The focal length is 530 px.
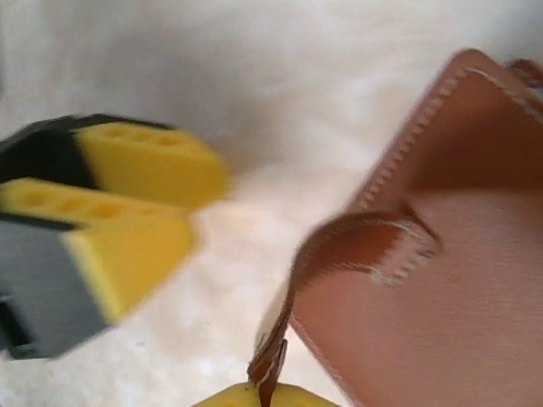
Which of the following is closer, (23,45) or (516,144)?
(516,144)

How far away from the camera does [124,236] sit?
0.160 meters

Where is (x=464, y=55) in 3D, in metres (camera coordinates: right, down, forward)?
(0.042, -0.033, 0.118)

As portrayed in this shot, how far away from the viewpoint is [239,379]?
0.786ft

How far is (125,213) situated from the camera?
0.546ft

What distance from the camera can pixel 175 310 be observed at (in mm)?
277

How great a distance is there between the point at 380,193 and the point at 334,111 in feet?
0.164

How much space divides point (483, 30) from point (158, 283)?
0.120 meters

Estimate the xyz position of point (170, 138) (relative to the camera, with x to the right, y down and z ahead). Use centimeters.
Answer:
(-4.2, -2.7, 21.8)

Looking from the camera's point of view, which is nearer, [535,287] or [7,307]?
[535,287]

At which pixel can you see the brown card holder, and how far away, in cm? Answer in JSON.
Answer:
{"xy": [508, 316], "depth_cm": 12.3}

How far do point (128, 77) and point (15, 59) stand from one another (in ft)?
0.705

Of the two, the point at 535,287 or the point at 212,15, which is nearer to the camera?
the point at 535,287

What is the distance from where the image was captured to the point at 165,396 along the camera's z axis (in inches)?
11.66

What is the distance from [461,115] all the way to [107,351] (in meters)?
0.306

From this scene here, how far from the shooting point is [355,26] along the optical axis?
172 mm

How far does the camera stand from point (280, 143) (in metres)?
0.204

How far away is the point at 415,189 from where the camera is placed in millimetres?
133
